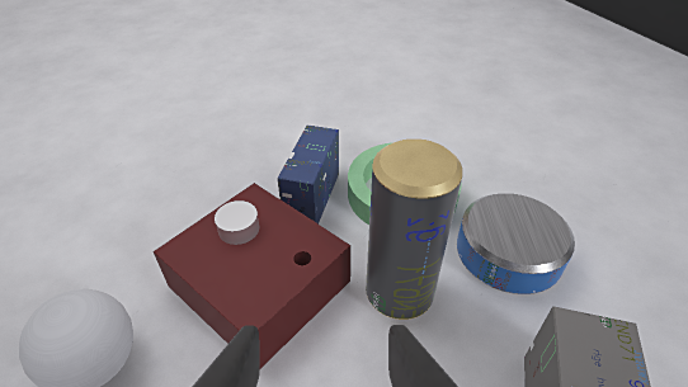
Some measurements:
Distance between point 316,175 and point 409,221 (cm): 13.1
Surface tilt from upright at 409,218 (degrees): 0
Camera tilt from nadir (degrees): 47
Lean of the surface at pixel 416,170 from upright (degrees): 90
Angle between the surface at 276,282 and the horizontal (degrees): 0
